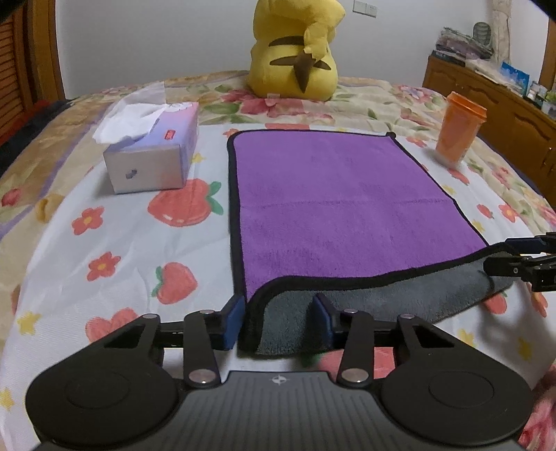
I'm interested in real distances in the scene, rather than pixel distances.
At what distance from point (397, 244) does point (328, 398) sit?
0.692ft

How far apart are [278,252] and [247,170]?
12.8 centimetres

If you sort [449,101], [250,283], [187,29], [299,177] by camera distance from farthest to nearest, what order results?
[187,29]
[449,101]
[299,177]
[250,283]

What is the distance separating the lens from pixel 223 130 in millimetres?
387

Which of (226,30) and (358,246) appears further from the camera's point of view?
(226,30)

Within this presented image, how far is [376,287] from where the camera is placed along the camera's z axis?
18.0 centimetres

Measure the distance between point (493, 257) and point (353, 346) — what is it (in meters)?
0.21

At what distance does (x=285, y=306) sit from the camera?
0.510 feet

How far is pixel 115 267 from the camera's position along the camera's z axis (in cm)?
18.7

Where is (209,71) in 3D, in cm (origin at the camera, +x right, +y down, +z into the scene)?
(-44.8, -104.4, 130.0)

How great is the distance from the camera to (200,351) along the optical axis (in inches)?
2.81

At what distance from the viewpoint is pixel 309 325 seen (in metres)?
0.15

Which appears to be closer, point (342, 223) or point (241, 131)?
point (342, 223)

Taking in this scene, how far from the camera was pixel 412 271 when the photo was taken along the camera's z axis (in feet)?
0.65

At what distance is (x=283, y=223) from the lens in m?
0.24

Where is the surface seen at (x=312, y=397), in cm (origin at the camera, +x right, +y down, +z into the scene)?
(0.7, 3.7, 5.2)

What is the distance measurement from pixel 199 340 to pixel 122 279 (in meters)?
0.14

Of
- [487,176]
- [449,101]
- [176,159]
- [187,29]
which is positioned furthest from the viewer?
[187,29]

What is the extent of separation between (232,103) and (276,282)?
1.689ft

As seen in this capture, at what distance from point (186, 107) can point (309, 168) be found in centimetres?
19.0

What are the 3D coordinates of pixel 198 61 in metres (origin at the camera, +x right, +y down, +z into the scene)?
(-0.503, -1.091, 1.231)

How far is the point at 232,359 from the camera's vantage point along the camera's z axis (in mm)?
152

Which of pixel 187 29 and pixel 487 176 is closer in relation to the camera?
pixel 487 176
